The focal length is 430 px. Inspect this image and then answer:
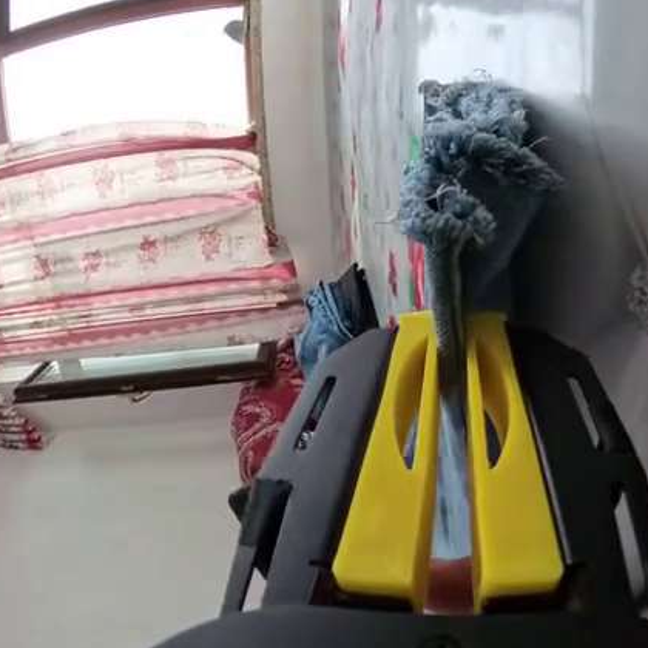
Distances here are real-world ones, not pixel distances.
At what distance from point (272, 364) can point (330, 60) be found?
1.907 m

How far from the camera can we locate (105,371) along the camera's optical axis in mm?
2913

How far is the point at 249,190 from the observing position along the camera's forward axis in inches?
110.51

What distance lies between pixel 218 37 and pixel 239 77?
0.944 ft

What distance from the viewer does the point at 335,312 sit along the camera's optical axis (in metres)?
1.528

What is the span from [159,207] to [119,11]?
1256 mm

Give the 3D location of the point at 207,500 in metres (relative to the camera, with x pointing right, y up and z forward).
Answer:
(-0.850, -1.198, 2.888)

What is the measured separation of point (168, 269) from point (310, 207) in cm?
104.2

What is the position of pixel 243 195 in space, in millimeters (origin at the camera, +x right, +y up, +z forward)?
(-552, 831, 2812)

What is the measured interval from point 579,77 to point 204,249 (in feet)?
9.473

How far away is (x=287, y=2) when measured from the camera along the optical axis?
214.4cm

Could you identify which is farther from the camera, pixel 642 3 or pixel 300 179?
pixel 300 179

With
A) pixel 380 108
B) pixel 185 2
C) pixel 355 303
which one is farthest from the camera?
pixel 185 2

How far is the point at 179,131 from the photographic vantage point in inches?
101.26

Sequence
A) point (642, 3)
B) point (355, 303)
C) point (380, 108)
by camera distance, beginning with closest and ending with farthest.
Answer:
point (642, 3), point (380, 108), point (355, 303)

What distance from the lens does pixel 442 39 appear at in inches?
17.18

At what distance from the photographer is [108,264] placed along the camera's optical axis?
284.1 cm

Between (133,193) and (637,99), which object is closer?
(637,99)

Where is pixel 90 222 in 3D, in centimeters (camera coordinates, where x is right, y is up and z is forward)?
(-157.4, 65.0, 270.9)

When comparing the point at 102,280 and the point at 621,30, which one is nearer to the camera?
the point at 621,30

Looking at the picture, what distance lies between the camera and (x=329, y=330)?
1442 millimetres

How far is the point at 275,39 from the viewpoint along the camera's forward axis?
2260 mm

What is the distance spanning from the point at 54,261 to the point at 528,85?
322.7 centimetres
